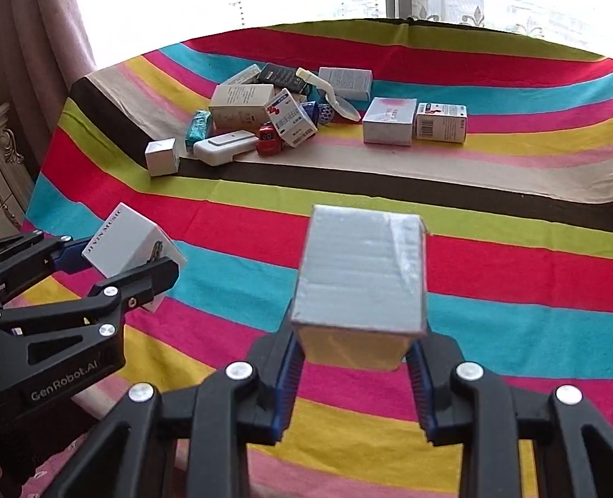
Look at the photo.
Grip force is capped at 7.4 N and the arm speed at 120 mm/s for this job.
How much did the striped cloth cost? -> I can't tell its price from the photo.
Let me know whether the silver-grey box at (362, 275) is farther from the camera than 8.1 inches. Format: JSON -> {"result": false}
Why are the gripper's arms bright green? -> They aren't green; they're black.
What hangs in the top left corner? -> A mauve curtain
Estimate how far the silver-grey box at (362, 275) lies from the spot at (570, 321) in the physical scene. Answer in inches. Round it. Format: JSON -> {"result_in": 9}
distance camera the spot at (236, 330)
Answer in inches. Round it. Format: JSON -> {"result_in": 10}
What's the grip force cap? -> The grip force is capped at 7.4 N.
